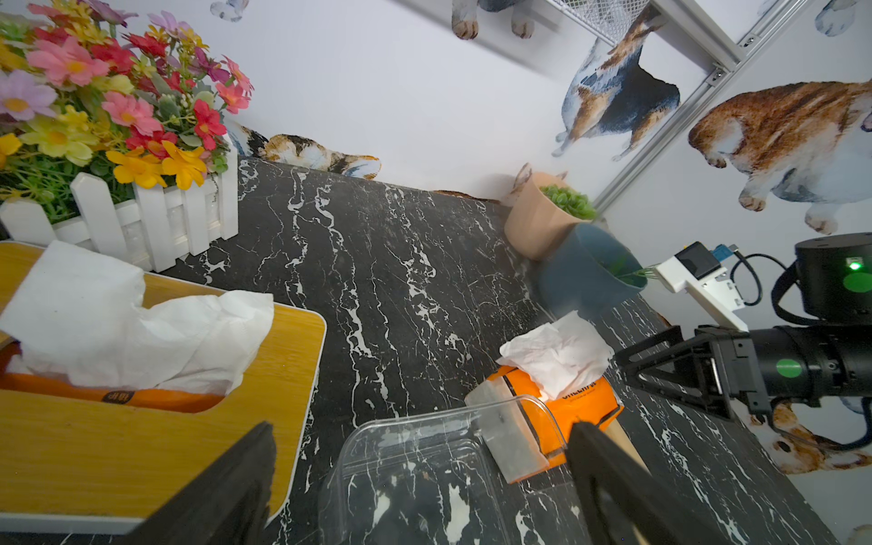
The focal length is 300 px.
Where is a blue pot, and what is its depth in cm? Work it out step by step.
Position in the image: (579, 284)
Edge pixels: (553, 313), (622, 244)
Size in pixels = sqrt((622 - 553)^2 + (313 - 244)^2) = 98 px
Actual size: about 16.5 cm
Depth = focal length * actual size / size in pixels = 300 * 16.5 / 98 = 50.5 cm
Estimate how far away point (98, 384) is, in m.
0.16
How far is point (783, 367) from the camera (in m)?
0.26
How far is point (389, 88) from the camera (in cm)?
49.5
